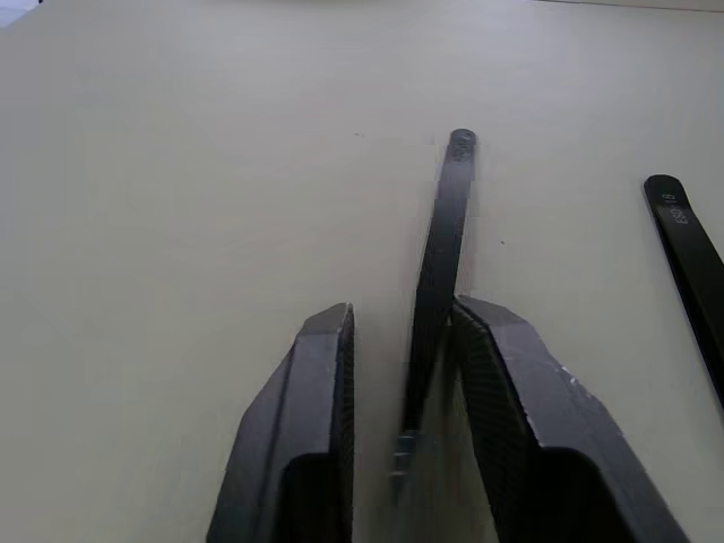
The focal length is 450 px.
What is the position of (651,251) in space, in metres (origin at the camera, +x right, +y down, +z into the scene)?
(0.076, -0.005, 0.116)

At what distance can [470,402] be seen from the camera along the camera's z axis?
0.084 meters

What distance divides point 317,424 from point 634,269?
3.70 inches

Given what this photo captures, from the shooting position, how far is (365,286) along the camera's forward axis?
0.352 ft

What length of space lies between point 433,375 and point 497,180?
6.6cm

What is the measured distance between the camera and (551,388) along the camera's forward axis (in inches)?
2.50

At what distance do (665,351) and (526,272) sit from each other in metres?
0.034

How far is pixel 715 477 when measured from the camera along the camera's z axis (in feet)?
0.267

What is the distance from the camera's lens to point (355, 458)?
0.083m

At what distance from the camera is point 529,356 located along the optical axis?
7.0 centimetres

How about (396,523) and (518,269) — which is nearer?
(396,523)

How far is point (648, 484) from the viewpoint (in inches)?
2.17

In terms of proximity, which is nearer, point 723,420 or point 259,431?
point 259,431

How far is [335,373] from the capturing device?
0.221 ft

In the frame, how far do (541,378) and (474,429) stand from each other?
0.021 meters

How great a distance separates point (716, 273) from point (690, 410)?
0.040m

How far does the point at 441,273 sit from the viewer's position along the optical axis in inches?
4.33

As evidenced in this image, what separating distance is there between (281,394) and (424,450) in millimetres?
34

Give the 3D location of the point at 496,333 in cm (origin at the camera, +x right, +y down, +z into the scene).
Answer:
(2.3, 1.1, 7.6)

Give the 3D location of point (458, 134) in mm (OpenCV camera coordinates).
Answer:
(32, -44, 144)
